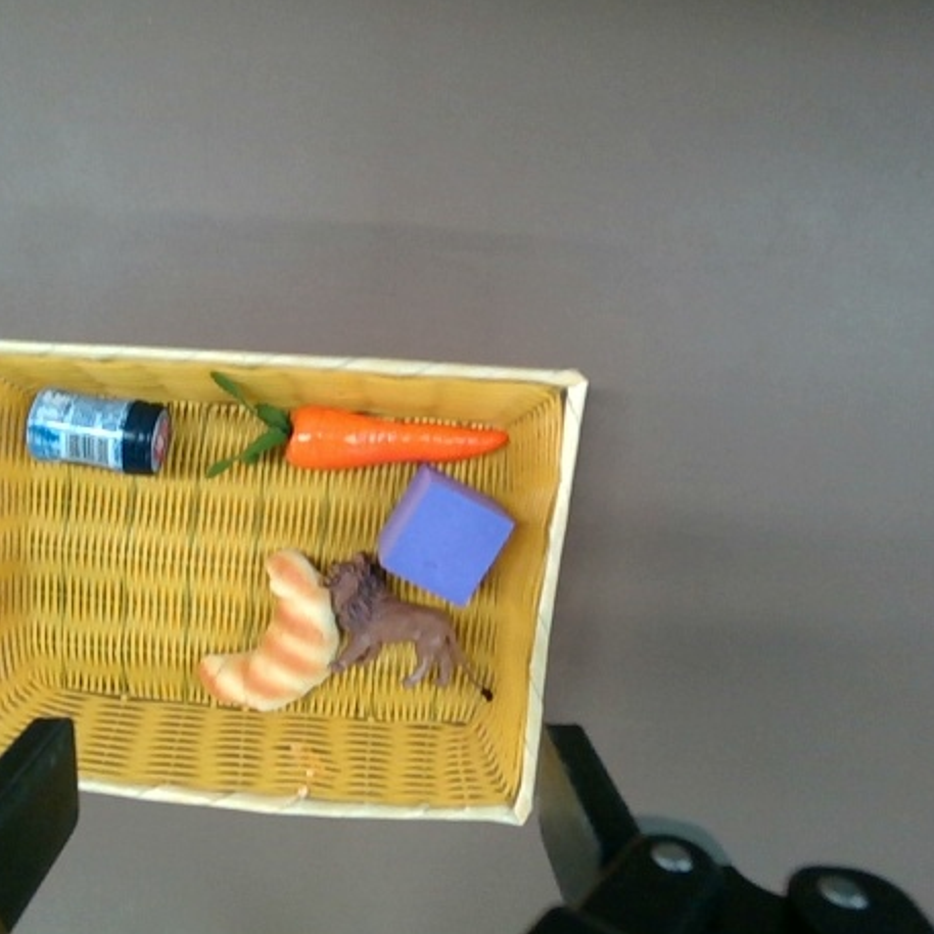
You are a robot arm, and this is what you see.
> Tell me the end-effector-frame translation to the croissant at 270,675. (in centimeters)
5.1 left, 12.9 down and 34.8 forward
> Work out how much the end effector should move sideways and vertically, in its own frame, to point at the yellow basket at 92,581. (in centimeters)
17.9 left and 7.5 down
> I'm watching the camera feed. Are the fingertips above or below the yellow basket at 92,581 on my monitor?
below
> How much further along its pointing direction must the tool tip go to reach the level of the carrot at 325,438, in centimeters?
34.0
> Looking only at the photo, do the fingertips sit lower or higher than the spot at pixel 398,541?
lower
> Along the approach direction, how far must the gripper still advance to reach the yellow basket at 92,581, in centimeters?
38.5
